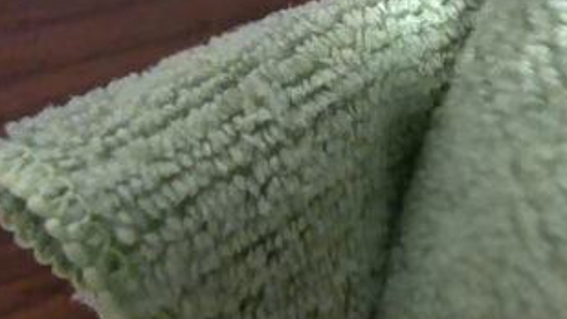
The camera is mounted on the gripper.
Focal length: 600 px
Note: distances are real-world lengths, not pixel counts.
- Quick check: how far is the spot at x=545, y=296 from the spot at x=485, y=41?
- 1.4in
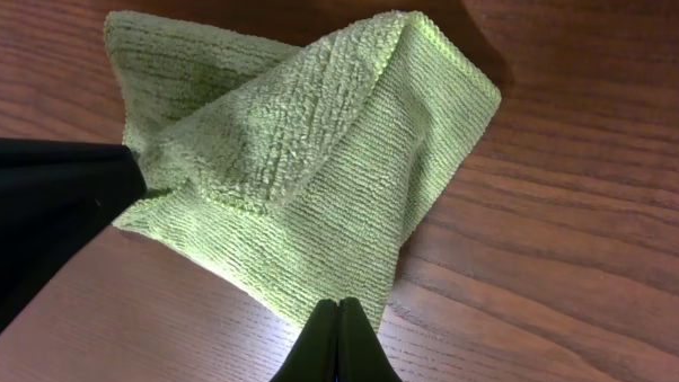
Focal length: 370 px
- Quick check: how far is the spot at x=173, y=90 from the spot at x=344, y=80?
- 2.9in
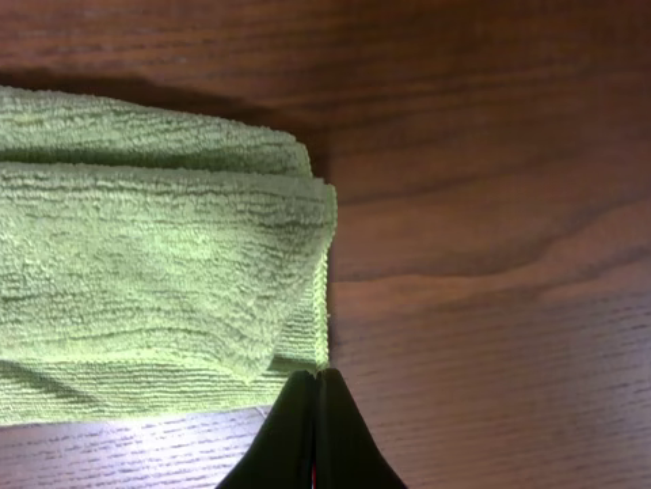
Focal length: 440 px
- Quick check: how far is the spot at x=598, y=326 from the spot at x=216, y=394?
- 6.3in
